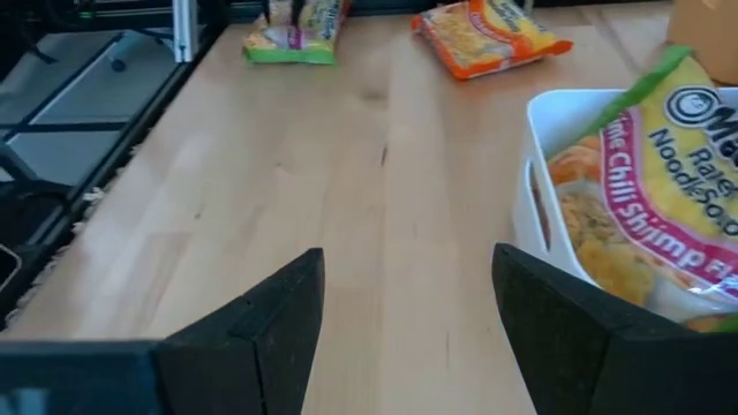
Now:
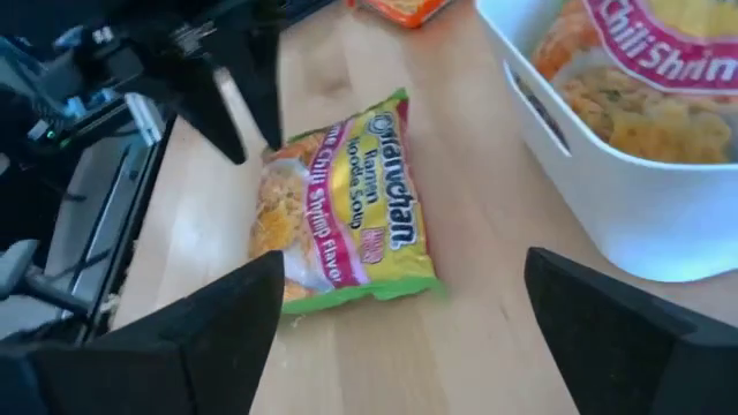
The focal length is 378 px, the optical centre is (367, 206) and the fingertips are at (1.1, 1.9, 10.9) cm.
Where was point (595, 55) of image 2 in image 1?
[592, 187]
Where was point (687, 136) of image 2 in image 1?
[626, 275]
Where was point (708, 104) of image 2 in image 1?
[648, 260]
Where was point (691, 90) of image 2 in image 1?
[642, 245]
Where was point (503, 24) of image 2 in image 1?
[538, 128]
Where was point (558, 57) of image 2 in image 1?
[566, 173]
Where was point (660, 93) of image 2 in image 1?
[622, 237]
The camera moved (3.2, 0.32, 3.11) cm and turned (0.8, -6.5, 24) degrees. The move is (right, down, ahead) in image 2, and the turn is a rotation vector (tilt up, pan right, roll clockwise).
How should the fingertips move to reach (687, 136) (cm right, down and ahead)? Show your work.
Same point in image 1: (626, 275)
Lens distortion: small
With the camera's turn undone = (626, 275) rotated by (-0.8, 6.5, -24) degrees = (702, 156)
Disparity in y = 156 - 136 = 20 px
Pixels from centre = 156 - 206 = -50 px
Depth = (focal length × move down - pixels from centre × move ahead) / disparity = (378 × 0.32 - (-50) × 3.11) / 20 = (120.96 - (-155.5)) / 20 = 276.46 / 20 = 13.8 cm
Right of the camera ≈ 11.9 cm
Down from the camera ≈ -2.6 cm
Offset = (right, down, depth) - fingertips = (11.9, -2.6, 13.8) - (1.1, 1.9, 10.9) = (10.8, -4.5, 2.9) cm
Is that point where the fingertips would close? no
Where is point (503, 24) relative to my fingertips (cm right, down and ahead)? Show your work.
Same point in image 1: (538, 128)
Lens distortion: small
With the camera's turn undone = (538, 128) rotated by (-0.8, 6.5, -24) degrees = (541, 54)
Disparity in x = 541 - 503 = 38 px
Pixels from centre = 541 - 367 = 174 px
Depth = (focal length × move right - pixels from centre × move ahead) / disparity = (378 × 3.2 - 174 × 3.11) / 38 = (1209.6 - 541.14) / 38 = 668.46 / 38 = 17.6 cm
Right of the camera = (x - centre x) × depth / focal length = (503 - 367) × 17.6 / 378 = 6.3 cm
Down from the camera = (y - centre y) × depth / focal length = (24 - 206) × 17.6 / 378 = -8.5 cm
Offset = (right, down, depth) - fingertips = (6.3, -8.5, 17.6) - (1.1, 1.9, 10.9) = (5.2, -10.4, 6.7) cm
Is that point where the fingertips would close? no
